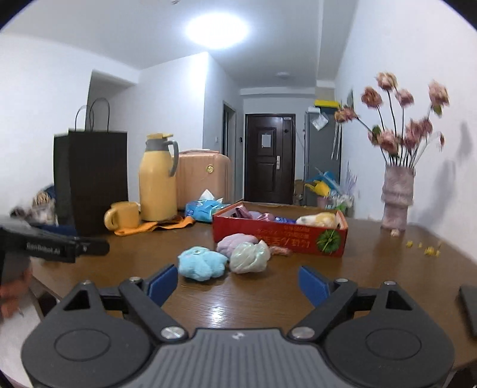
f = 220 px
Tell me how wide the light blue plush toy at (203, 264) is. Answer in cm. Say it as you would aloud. Nine centimetres.
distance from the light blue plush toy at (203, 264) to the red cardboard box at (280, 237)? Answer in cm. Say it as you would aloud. Twenty-one centimetres.
